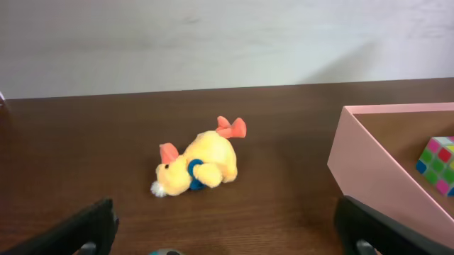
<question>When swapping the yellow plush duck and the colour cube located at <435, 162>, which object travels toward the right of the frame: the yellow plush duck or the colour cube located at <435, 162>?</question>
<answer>the yellow plush duck</answer>
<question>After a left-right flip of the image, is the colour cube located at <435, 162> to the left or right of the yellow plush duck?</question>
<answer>left</answer>
